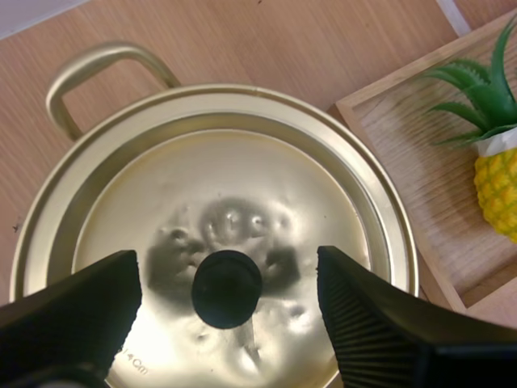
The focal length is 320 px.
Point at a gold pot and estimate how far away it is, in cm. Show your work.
Position in the image: (199, 170)
Opposite edges: (37, 198), (417, 274)
Apparent size = √((417 - 37)² + (274 - 198)²) = 388 px
Physical size ≈ 16.7 cm
Depth = focal length · physical size / apparent size = 320 · 16.7 / 388 = 13.8 cm
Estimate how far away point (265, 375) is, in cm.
13.3
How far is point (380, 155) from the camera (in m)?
0.215
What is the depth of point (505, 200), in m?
0.178
